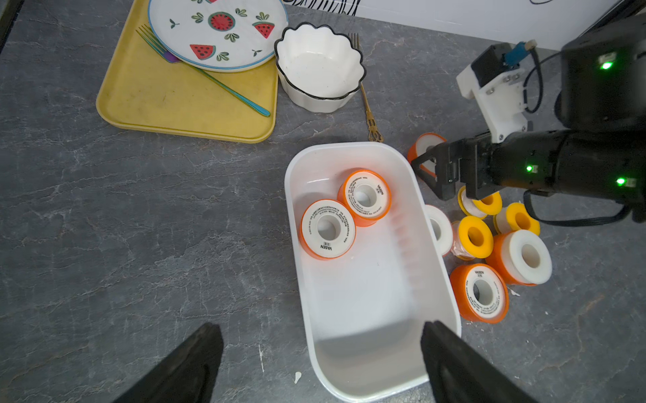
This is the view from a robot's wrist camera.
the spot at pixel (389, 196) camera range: 31.1 cm
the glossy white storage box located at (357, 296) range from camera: 28.6 cm
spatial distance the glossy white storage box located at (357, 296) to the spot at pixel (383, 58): 41.2 cm
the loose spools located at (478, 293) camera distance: 32.2 cm
